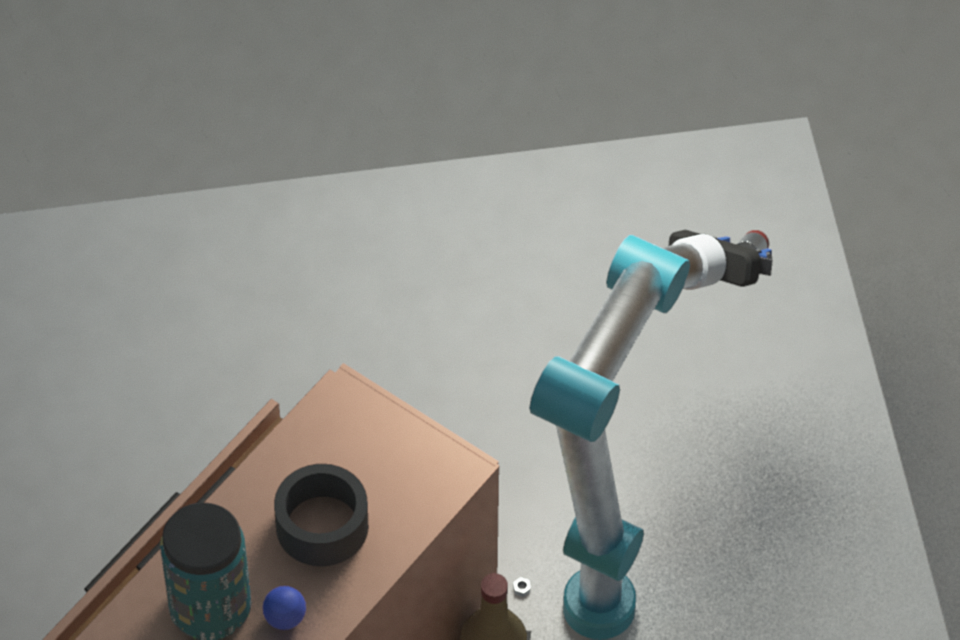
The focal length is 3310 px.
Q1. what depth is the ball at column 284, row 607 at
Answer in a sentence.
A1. From the viewpoint of this photo, the ball at column 284, row 607 is 3.47 m away.

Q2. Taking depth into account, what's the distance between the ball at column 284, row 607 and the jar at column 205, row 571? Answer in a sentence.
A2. The vector from the ball at column 284, row 607 to the jar at column 205, row 571 has a length of 0.12 m.

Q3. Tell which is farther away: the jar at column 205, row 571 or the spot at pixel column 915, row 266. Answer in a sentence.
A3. Comparing the spot at pixel column 915, row 266 and the jar at column 205, row 571, the more distant object is the spot at pixel column 915, row 266.

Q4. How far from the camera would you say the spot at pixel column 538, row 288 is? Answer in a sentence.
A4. In this image, the depth of the spot at pixel column 538, row 288 is roughly 4.30 m.

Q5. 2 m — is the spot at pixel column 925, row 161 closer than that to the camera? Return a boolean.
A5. false

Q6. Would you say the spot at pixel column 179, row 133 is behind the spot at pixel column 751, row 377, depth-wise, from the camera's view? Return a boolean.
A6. true

